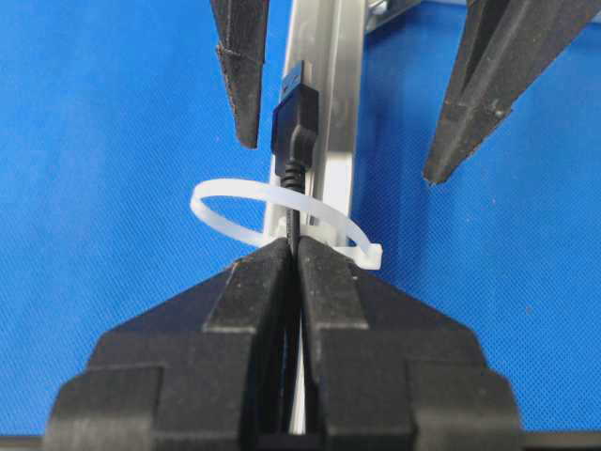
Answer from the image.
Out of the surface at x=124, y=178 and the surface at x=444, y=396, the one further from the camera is the surface at x=124, y=178.
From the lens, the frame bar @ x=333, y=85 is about 23 cm away.
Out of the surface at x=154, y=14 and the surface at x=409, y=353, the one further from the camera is the surface at x=154, y=14.
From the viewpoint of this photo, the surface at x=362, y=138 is 25 cm away.
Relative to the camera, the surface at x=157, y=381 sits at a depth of 8 cm.
